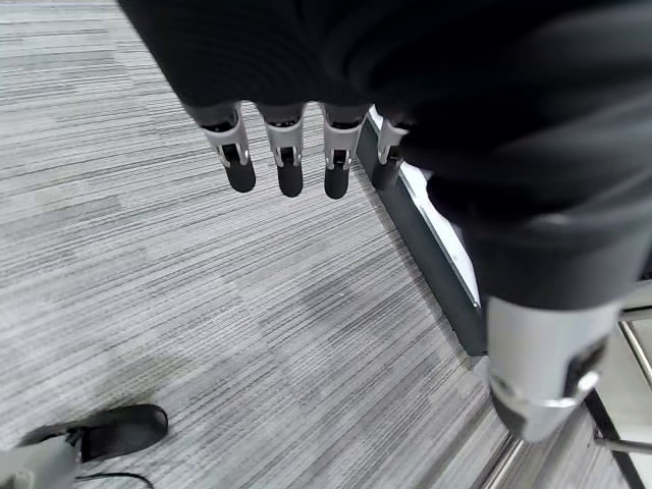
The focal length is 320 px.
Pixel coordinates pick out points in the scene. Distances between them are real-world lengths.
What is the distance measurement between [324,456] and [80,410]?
41.9cm

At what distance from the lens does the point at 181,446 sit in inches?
20.69

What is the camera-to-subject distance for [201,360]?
571 millimetres

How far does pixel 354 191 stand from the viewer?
835mm

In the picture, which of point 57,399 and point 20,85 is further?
point 20,85

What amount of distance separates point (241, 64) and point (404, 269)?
800 millimetres

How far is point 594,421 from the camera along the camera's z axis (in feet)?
3.40

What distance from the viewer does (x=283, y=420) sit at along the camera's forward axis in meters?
0.61

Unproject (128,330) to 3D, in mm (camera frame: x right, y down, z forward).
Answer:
(-341, 114, 535)

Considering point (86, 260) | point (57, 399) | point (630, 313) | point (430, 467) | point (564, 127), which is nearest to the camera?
point (564, 127)

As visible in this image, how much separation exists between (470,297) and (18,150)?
0.91 m

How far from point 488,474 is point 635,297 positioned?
1.926 ft

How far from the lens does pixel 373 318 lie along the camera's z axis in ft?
2.48

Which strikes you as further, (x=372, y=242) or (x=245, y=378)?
(x=372, y=242)

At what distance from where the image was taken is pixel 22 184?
0.52 metres

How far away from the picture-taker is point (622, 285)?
4.8 cm

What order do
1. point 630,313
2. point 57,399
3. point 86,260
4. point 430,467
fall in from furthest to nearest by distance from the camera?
point 630,313
point 430,467
point 86,260
point 57,399

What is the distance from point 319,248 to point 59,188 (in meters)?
0.48

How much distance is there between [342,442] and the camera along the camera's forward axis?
0.65 metres

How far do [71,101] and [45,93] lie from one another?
0.04m

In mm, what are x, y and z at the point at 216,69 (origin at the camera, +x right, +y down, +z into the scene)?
(-27, -44, 74)

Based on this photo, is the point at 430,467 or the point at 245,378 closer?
the point at 245,378

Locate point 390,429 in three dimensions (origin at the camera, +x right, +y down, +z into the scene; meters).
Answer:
(0.124, 0.365, 0.700)
